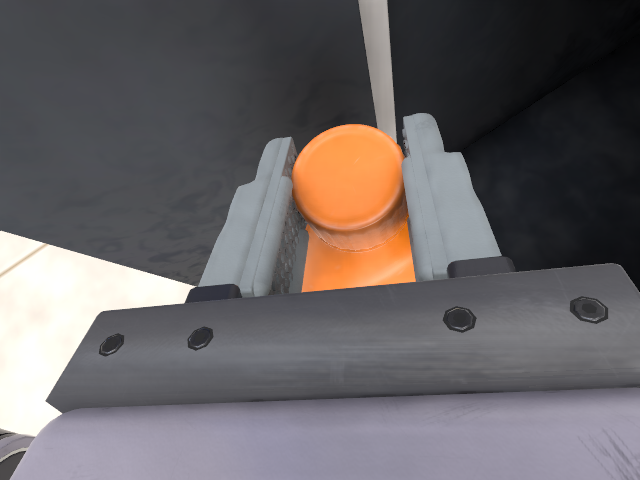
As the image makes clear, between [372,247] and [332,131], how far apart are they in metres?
0.042

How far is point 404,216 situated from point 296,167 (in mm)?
40

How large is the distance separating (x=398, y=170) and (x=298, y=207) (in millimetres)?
34

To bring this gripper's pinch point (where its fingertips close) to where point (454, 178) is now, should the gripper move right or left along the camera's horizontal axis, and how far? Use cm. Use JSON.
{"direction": "right", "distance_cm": 2.3}

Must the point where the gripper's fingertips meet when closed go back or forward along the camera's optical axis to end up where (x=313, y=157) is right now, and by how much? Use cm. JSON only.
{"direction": "back", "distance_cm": 1.9}

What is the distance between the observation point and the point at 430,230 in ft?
0.298

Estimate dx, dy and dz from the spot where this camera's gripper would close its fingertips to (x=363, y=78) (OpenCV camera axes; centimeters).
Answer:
(2.3, -9.9, 16.7)

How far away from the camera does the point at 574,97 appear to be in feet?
2.276

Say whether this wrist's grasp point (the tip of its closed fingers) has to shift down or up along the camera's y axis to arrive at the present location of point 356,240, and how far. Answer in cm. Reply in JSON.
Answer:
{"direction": "down", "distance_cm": 3.1}

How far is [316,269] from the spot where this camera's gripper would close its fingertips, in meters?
0.053

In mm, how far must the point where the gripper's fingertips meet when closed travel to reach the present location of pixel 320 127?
219

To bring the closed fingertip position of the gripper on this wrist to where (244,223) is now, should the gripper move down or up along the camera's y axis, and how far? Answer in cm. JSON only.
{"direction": "down", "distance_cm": 2.6}

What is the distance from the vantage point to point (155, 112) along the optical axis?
0.889ft

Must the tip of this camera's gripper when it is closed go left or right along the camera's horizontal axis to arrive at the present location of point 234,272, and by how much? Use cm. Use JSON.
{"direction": "left", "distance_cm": 3.3}

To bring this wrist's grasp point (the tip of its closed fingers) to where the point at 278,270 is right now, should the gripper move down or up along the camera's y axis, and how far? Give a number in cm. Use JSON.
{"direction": "down", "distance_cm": 3.9}

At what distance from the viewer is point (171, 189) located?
0.360m

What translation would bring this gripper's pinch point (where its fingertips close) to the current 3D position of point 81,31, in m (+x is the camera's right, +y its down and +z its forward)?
(-0.136, -0.077, 0.054)

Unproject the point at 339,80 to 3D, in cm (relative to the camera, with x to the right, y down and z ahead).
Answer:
(1.5, -12.5, 30.9)

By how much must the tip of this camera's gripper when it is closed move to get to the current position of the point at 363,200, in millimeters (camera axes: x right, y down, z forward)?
(1, 18, -28)

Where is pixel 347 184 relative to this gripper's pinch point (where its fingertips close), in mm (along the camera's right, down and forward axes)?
(-4, 13, -25)
